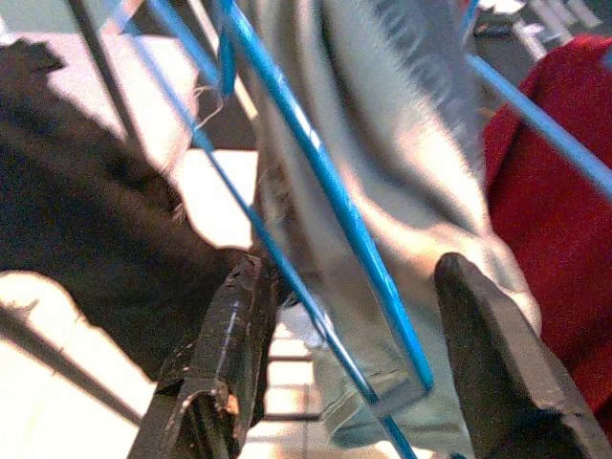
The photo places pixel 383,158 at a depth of 11.4 centimeters.
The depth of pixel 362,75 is 10.7 centimeters.
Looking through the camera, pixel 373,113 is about 11.0 centimeters away.
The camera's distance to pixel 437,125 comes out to 11.6 centimeters.
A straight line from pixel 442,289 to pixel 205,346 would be 6.0 centimeters long.
